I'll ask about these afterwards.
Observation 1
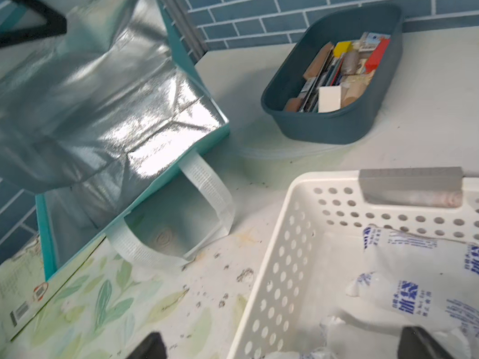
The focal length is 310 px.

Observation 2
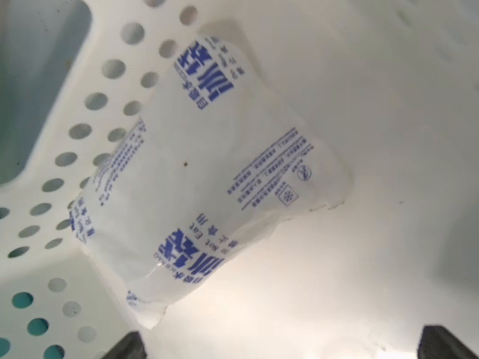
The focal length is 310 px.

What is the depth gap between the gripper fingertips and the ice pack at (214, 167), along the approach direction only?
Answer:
0.035 meters
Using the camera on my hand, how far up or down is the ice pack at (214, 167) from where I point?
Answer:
0.039 meters up
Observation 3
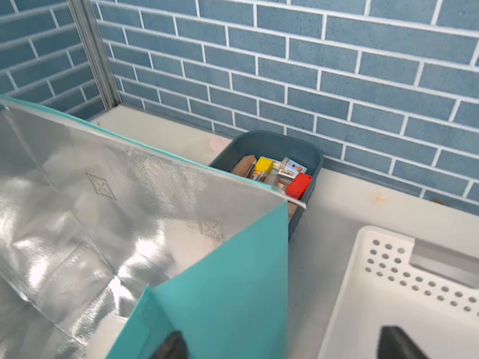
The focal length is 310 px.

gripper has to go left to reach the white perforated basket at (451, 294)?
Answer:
no
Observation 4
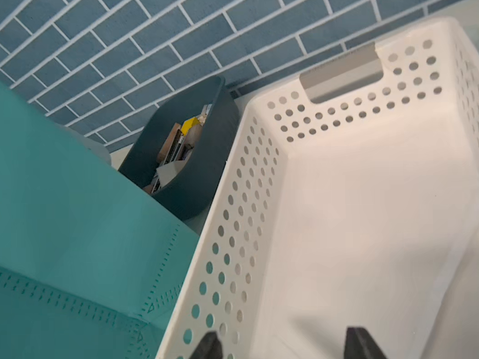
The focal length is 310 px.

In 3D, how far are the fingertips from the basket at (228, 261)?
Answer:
0.168 meters
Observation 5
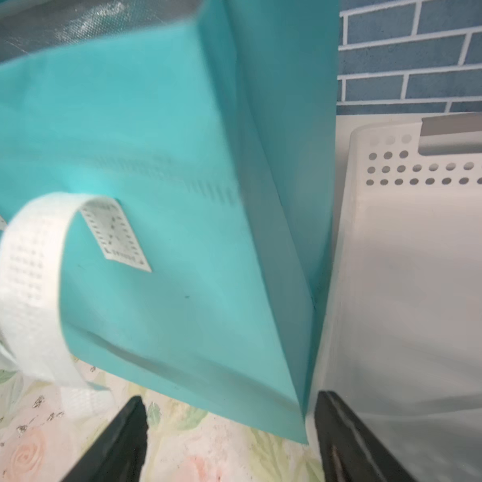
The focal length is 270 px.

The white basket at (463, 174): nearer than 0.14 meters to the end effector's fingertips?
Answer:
no
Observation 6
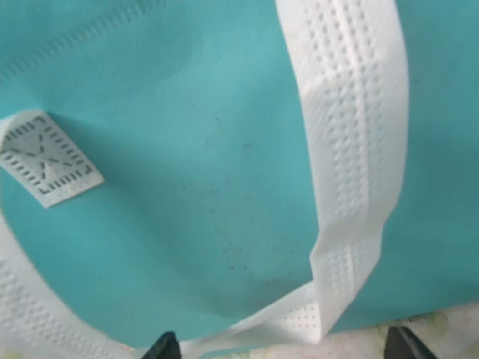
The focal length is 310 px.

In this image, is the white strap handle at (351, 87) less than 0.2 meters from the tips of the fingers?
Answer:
yes
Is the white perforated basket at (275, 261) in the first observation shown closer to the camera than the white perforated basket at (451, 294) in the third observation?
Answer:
yes
